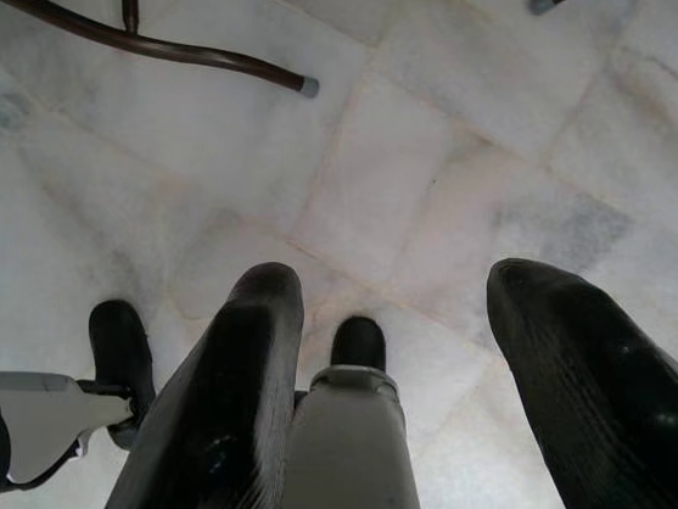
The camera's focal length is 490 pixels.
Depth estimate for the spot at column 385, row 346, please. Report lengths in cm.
64.9 centimeters

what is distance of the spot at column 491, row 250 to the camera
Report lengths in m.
0.652 meters

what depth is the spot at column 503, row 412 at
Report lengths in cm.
64.2 centimeters

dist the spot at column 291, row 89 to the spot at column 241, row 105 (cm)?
7.3 centimeters

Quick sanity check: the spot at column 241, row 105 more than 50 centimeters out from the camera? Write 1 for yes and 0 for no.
1

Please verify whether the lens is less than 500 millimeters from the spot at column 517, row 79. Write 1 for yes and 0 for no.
0

